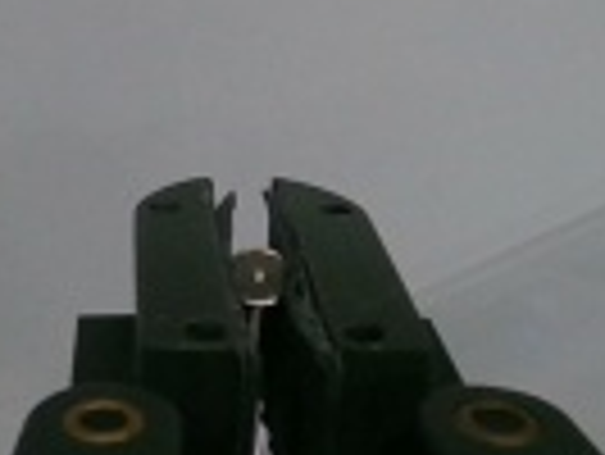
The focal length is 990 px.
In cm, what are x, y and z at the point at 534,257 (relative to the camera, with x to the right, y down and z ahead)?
(3.7, 0.5, 17.1)

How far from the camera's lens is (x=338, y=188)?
0.559 ft

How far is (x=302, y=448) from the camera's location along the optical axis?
87mm

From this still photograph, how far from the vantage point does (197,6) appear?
0.593 feet

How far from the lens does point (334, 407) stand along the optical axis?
7.9 centimetres

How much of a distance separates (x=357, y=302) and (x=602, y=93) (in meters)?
0.117

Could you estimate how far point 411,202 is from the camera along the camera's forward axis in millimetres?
172

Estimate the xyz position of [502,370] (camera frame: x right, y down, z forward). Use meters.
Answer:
(0.030, 0.022, 0.162)

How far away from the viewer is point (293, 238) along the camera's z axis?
9.7 centimetres

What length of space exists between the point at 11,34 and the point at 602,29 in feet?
0.360

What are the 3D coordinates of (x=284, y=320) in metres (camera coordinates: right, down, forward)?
(-0.002, 0.009, 0.093)

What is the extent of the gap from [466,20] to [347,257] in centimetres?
10.8

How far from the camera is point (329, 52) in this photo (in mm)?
182

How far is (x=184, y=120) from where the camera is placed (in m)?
0.170

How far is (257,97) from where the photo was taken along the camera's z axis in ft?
0.574
